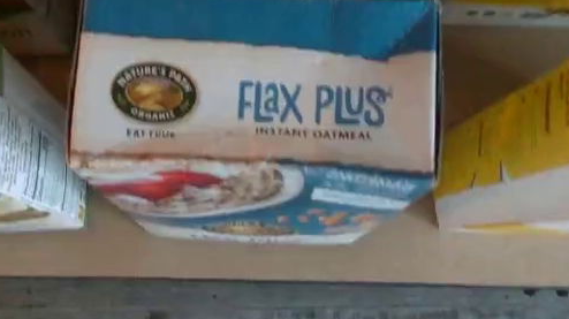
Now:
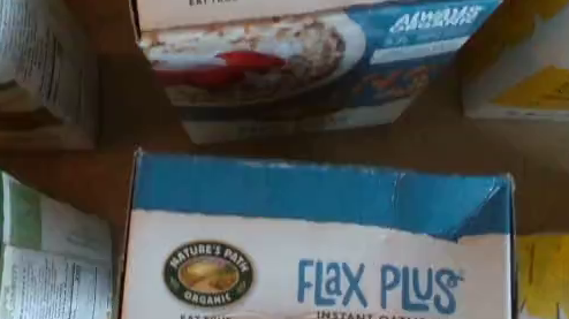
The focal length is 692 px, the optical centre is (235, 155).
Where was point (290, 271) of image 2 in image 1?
[231, 91]
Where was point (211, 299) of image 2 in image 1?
[156, 116]
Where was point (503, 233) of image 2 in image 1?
[430, 50]
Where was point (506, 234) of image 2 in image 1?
[432, 51]
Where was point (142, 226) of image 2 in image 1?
[91, 47]
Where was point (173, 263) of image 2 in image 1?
[120, 82]
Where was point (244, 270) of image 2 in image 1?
[188, 90]
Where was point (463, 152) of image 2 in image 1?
hidden
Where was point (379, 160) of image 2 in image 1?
hidden
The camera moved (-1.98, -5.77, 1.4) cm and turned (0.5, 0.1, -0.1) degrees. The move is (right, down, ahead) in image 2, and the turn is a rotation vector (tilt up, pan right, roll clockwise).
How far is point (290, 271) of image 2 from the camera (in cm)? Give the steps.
Match in image 1: (231, 91)
Lens distortion: small
Corrected for the turn = (231, 91) rotated by (-0.5, -0.1, 0.1) degrees = (230, 97)
Disparity in y = 97 − 271 = -174 px
Pixels from centre = 97 − 155 = -58 px
Depth = (focal length × move down − pixels from centre × move ahead) / disparity = (692 × (-5.77) − (-58) × 1.4) / (-174) = (-3992.84 − (-81.2)) / (-174) = -3911.64 / (-174) = 22.5 cm
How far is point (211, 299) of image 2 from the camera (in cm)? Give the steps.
Match in image 1: (156, 116)
Lens distortion: small
Corrected for the turn = (156, 116) rotated by (-0.5, -0.1, 0.1) degrees = (155, 122)
Disparity in y = 122 − 299 = -177 px
Pixels from centre = 122 − 155 = -33 px
Depth = (focal length × move down − pixels from centre × move ahead) / disparity = (692 × (-5.77) − (-33) × 1.4) / (-177) = (-3992.84 − (-46.2)) / (-177) = -3946.64 / (-177) = 22.3 cm
